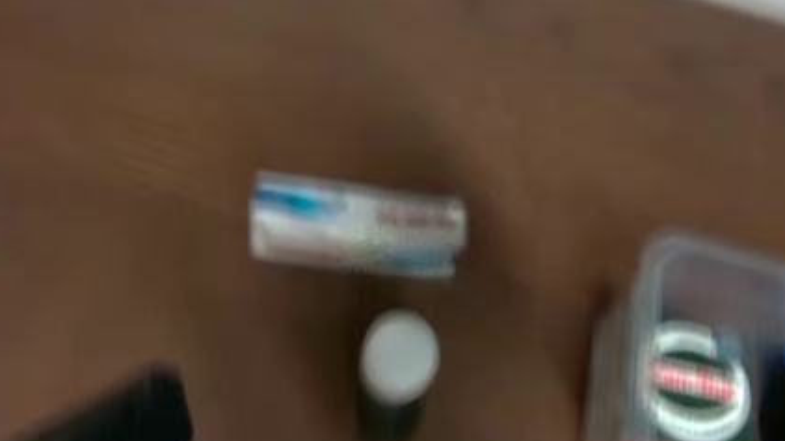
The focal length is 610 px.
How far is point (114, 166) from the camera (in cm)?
38.2
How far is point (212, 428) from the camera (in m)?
0.316
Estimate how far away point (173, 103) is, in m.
0.415
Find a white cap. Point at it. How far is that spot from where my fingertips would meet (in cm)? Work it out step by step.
Where the fingertips would meet: at (454, 394), depth: about 9.5 cm
White cap: at (400, 352), depth: about 24.5 cm
Forward = object depth - fingertip depth = 24.5 - 9.5 = 15.0 cm
Right of the fingertips: about -2.3 cm
Down from the fingertips: about 3.6 cm
Total distance = sqrt(forward^2 + right^2 + down^2) = sqrt(15.0^2 + (-2.3)^2 + 3.6^2) = 15.6 cm
